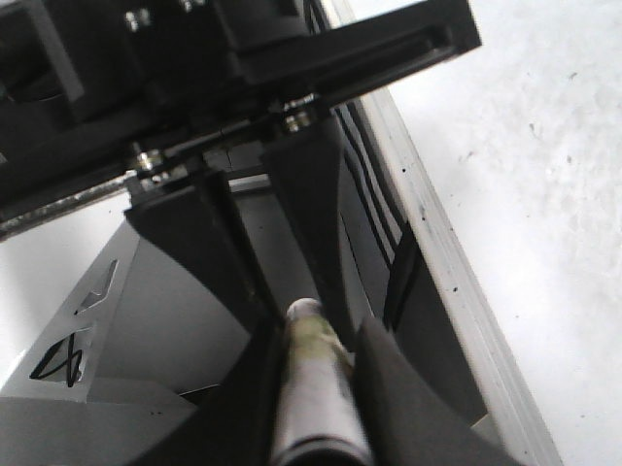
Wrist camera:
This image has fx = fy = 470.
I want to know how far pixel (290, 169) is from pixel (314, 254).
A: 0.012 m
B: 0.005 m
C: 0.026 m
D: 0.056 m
C
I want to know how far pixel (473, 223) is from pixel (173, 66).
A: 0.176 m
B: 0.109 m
A
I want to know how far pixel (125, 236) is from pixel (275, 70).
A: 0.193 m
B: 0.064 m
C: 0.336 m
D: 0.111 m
C
